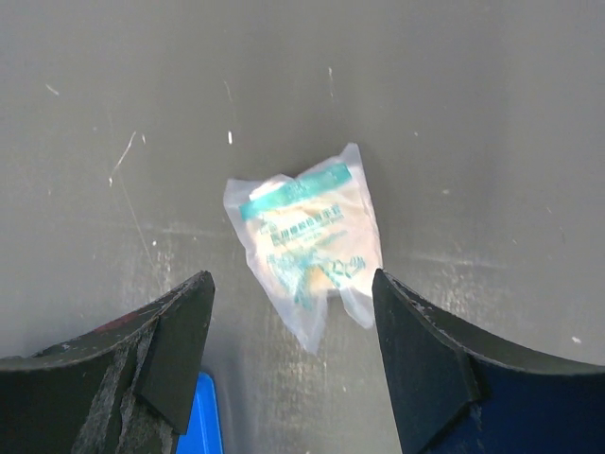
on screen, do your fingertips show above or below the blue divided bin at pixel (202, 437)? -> Above.
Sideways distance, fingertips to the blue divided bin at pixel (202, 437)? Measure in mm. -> Left 63 mm.
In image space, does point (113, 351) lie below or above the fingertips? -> Below.
